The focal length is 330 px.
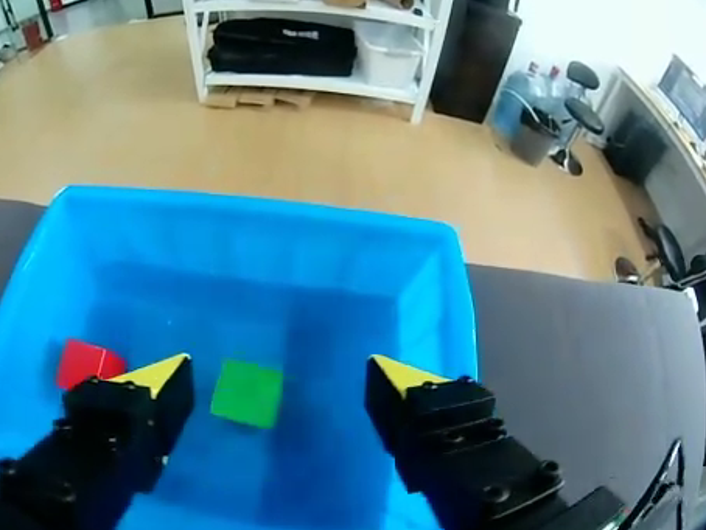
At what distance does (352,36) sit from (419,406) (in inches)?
67.90

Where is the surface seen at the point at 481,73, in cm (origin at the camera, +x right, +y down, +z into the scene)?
(70.7, -94.6, 139.6)

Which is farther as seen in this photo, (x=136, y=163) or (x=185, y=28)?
(x=185, y=28)

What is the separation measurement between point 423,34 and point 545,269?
121.3 centimetres

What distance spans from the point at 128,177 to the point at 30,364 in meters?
1.307

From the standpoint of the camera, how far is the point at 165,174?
113.1cm

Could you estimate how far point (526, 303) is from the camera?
0.773 feet

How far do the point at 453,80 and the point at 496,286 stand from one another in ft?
5.259

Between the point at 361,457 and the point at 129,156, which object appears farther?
the point at 129,156

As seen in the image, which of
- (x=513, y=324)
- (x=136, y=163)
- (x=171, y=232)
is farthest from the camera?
(x=136, y=163)

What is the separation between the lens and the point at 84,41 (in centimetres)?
176.6

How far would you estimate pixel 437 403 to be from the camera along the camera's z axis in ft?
0.258

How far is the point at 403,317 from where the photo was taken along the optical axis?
0.661 ft

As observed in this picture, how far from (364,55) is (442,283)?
1.492 m

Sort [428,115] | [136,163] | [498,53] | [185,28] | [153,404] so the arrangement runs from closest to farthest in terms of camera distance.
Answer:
[153,404] < [136,163] < [498,53] < [428,115] < [185,28]

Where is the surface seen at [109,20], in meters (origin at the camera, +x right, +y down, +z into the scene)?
(-2.317, -2.491, 1.925)

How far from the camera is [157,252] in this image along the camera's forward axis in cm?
17.3

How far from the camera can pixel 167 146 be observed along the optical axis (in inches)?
47.70

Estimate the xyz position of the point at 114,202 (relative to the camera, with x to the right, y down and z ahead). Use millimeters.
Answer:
(-123, -32, 137)

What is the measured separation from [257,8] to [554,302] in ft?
4.557

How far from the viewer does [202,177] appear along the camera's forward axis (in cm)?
115.4

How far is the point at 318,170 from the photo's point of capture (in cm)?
125.9

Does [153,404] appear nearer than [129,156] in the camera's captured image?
Yes
